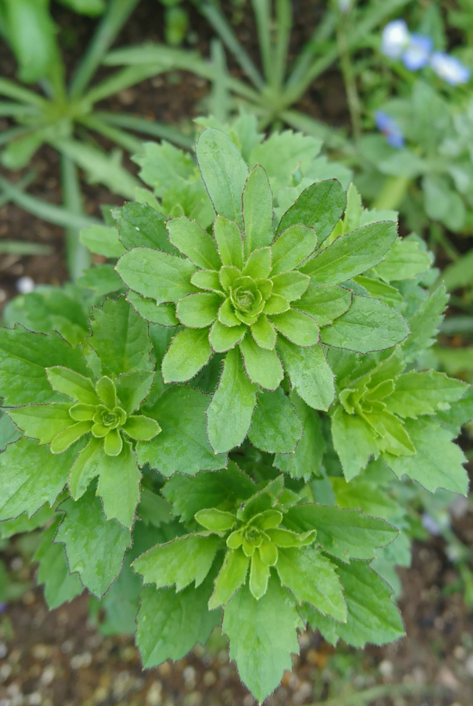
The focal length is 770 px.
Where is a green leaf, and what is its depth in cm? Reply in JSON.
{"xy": [342, 529], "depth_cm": 24.4}
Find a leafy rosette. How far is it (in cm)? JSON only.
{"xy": [260, 289], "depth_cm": 22.5}
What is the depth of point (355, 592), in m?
0.25
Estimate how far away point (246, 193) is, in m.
0.22
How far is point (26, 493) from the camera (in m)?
0.23
